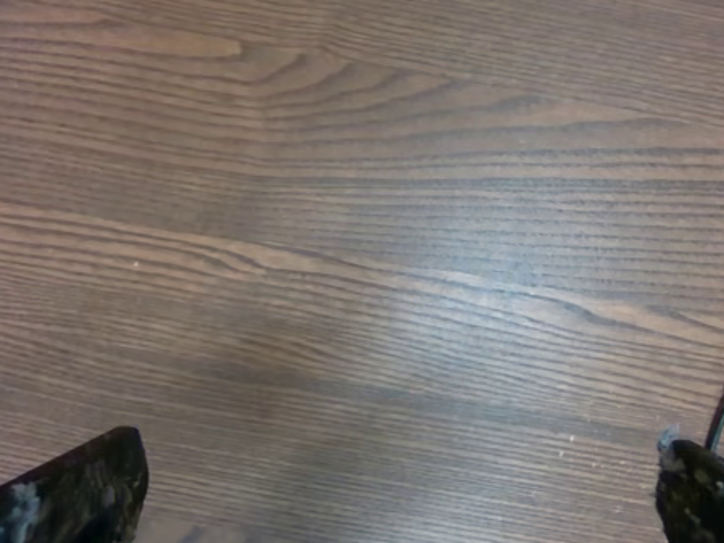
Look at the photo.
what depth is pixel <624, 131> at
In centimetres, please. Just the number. 31.4
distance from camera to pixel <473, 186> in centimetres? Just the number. 31.4
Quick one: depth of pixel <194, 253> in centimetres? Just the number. 31.7
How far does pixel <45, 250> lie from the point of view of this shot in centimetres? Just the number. 32.2
